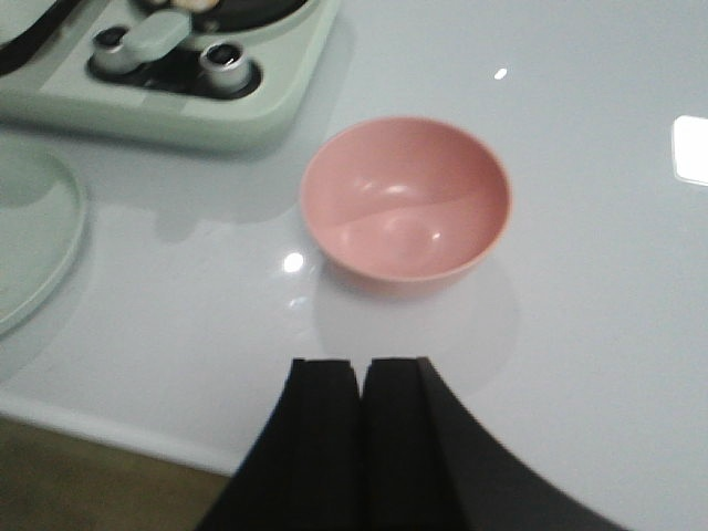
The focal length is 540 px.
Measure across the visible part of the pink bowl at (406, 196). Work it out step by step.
Physical size ≈ 13.1 cm
Edge pixels: (301, 199), (510, 199)
Apparent size = 510 - 301 = 209 px
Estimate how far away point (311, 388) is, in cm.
10.0
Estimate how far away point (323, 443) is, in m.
0.084
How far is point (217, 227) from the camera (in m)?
0.403
